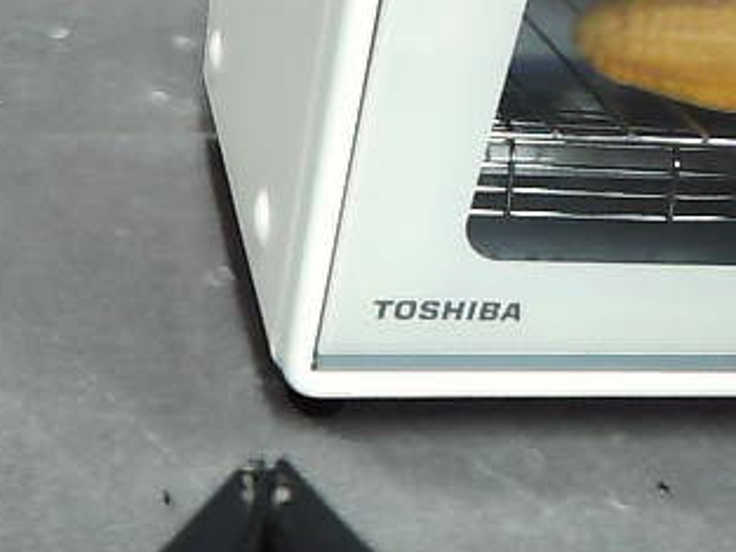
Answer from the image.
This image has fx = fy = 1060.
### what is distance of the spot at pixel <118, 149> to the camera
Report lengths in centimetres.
About 44cm

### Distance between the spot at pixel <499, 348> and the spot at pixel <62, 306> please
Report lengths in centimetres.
About 14cm

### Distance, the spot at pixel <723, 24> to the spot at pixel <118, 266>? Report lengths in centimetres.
About 21cm

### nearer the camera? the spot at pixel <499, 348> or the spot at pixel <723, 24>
The spot at pixel <723, 24>

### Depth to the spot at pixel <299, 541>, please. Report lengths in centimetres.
About 10cm

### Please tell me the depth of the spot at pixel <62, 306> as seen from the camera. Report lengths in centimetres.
About 34cm

